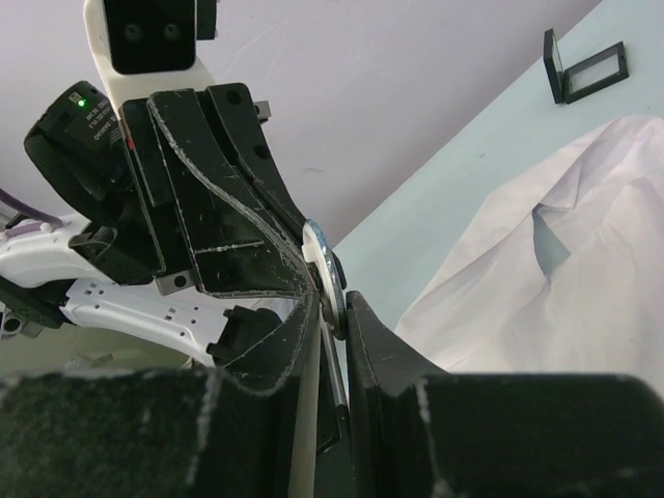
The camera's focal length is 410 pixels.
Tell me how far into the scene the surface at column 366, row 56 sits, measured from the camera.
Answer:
0.631 metres
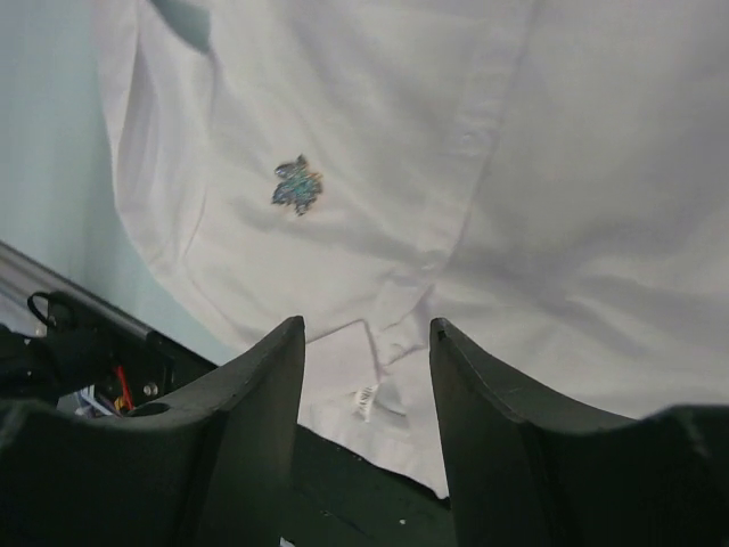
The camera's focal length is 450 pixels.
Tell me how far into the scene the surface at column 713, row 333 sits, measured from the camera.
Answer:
0.228 metres
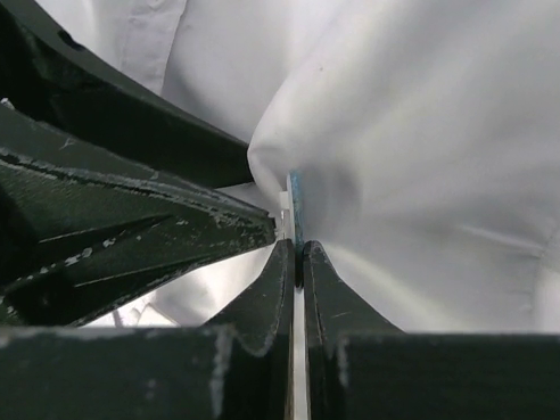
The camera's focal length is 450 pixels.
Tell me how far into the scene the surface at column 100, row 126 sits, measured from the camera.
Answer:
0.157 metres
